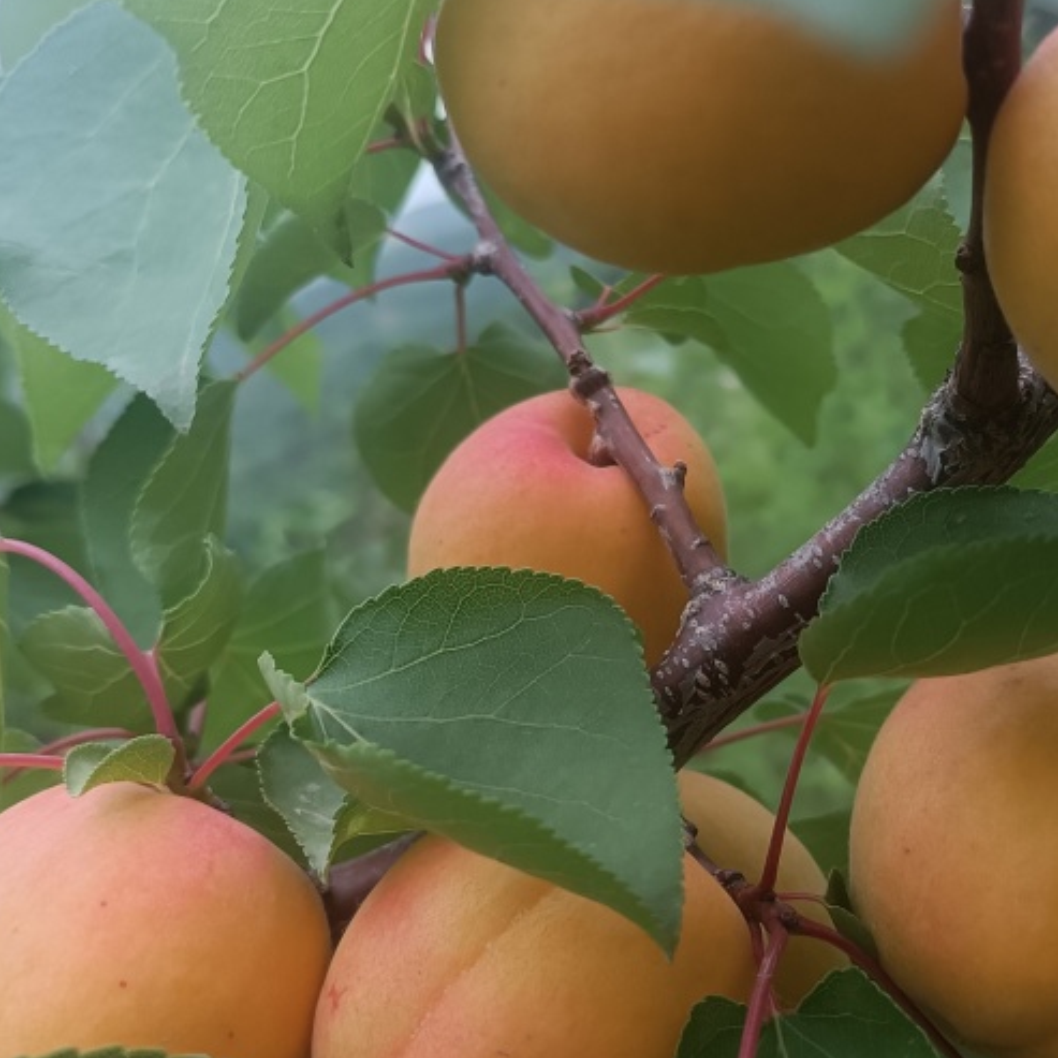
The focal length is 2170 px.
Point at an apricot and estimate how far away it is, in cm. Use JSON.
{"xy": [687, 114], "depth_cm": 18.5}
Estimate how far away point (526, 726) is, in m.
0.229
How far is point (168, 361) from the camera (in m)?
0.267
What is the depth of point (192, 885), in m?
0.248
